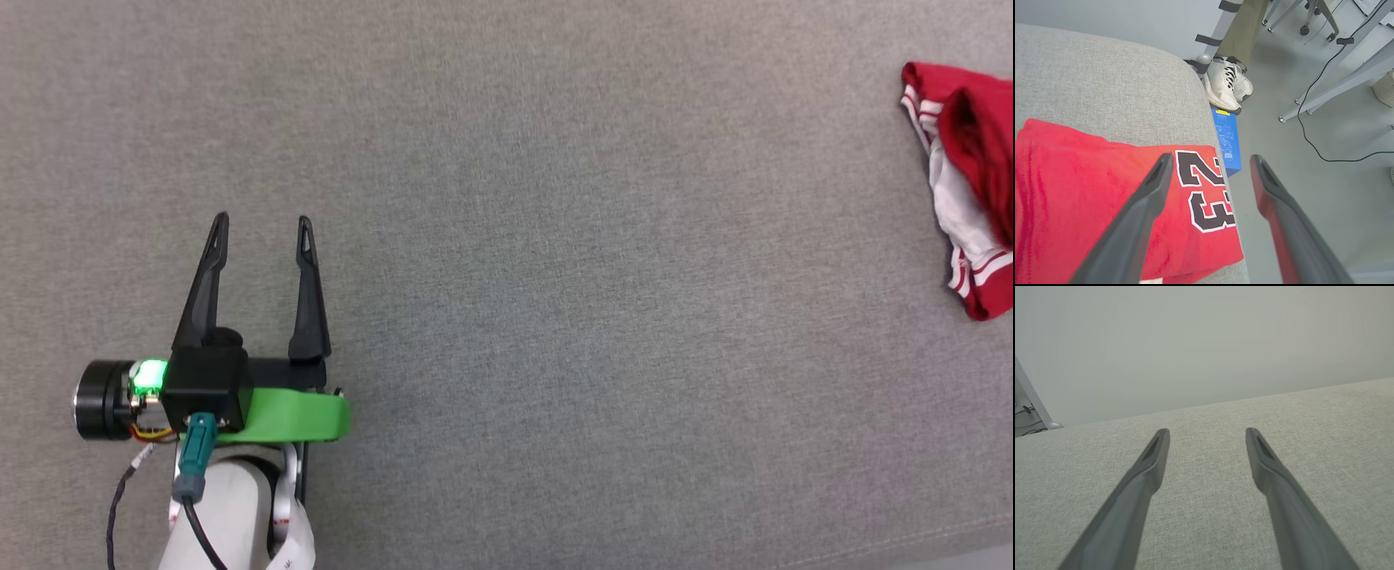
the pale wall at column 1200, row 345 distance from viewpoint (millimeters): 482
distant one of the surface at column 1166, row 520, the surface at column 1227, row 339: surface at column 1227, row 339
farther from lens, the surface at column 1077, row 441 or the surface at column 1027, row 338: surface at column 1027, row 338
the surface at column 1372, row 303 observed depth (millimeters): 476
the surface at column 1219, row 362 z-depth (millimeters): 513
